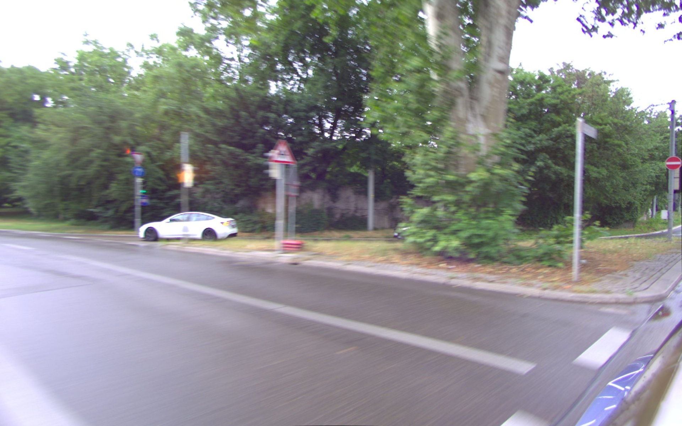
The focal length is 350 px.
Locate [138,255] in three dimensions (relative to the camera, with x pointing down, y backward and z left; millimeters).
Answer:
(1458, -11555, 6481)

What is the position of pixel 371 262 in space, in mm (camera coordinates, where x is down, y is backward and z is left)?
(1301, -8818, -867)

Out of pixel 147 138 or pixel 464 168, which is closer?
pixel 464 168

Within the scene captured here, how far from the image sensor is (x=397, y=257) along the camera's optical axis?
31.1ft

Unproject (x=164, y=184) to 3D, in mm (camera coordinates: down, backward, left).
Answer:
(-1571, -23833, 11634)

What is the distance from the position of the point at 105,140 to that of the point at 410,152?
2043 cm

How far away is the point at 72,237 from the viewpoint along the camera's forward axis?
18101 mm

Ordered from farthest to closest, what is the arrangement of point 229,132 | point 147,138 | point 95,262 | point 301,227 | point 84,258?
point 147,138 → point 301,227 → point 229,132 → point 84,258 → point 95,262

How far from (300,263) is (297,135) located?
12223 millimetres

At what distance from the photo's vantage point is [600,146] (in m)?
23.6

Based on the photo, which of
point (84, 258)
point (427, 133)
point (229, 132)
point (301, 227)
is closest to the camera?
point (427, 133)

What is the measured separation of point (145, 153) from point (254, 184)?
352 inches

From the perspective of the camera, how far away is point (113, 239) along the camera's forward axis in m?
17.0

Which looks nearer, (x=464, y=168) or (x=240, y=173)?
(x=464, y=168)

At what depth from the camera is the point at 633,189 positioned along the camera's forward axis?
2528cm

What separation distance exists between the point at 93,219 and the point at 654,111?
143 feet

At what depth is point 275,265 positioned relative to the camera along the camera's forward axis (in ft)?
31.2

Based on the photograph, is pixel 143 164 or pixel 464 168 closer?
pixel 464 168

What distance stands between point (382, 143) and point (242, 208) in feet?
37.0

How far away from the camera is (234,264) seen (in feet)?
31.9

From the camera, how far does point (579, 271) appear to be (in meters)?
7.74

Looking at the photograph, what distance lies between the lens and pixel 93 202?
2299 centimetres

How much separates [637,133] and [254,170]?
29073 millimetres
